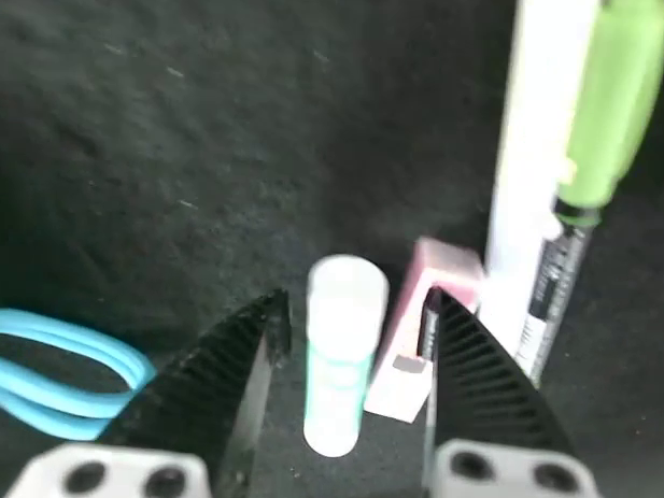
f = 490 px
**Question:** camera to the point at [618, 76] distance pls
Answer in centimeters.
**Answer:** 9.0 centimeters

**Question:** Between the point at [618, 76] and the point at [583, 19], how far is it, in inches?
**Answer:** 0.5 inches

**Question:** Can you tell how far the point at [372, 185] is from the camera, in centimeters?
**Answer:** 11.7 centimeters

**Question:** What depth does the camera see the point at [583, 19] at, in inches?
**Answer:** 3.3 inches

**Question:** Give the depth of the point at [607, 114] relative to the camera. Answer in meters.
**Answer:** 0.095 meters

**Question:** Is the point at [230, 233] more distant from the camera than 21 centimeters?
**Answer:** no

